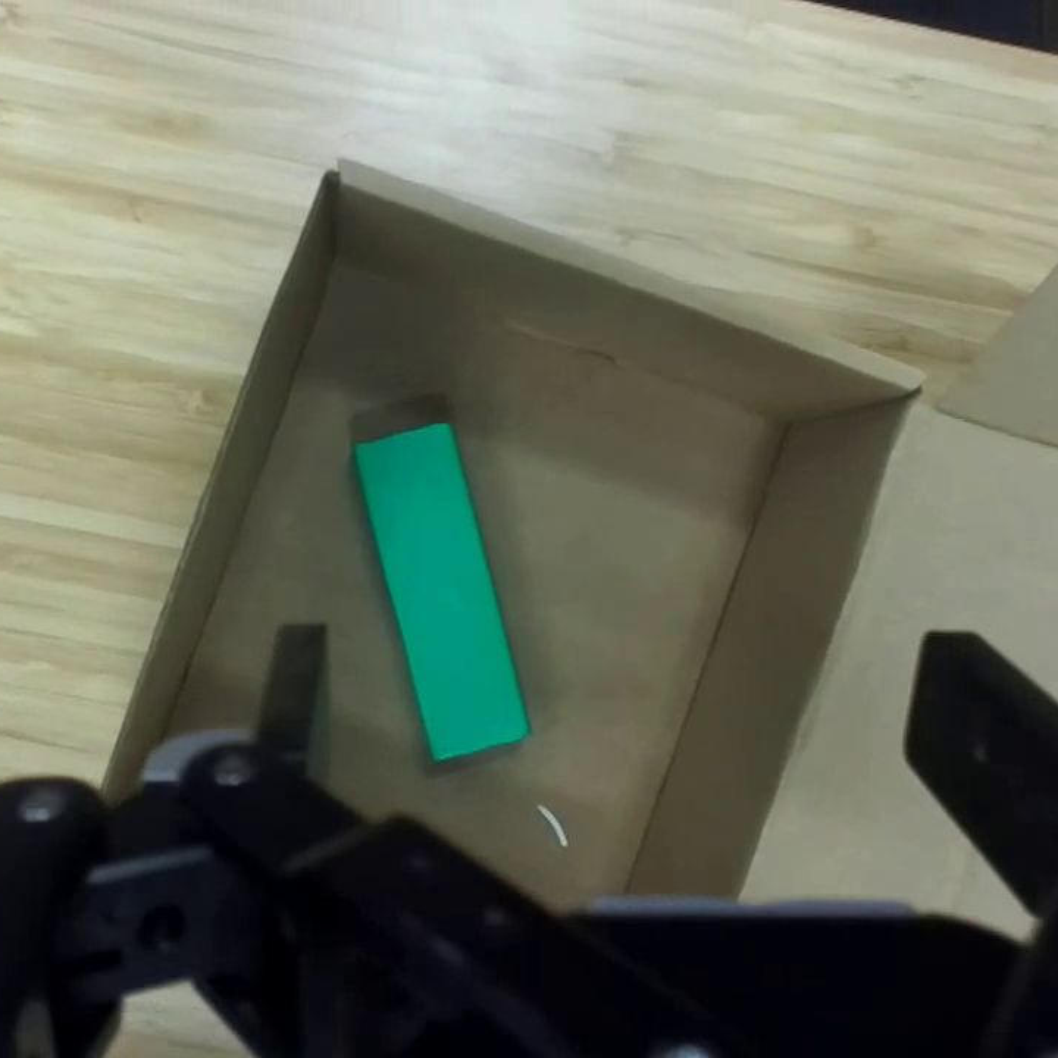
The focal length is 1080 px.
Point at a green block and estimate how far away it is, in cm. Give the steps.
Location: (422, 519)
Edge pixels: (400, 432), (482, 749)
Span in pixels = √((482 - 400)² + (749 - 432)²) = 327 px
Real span ≈ 9.0 cm
Distance = focal length × real span / span in pixels = 1080 × 9.0 / 327 = 29.7 cm
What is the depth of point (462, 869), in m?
0.092
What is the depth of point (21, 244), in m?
0.304
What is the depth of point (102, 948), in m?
0.110
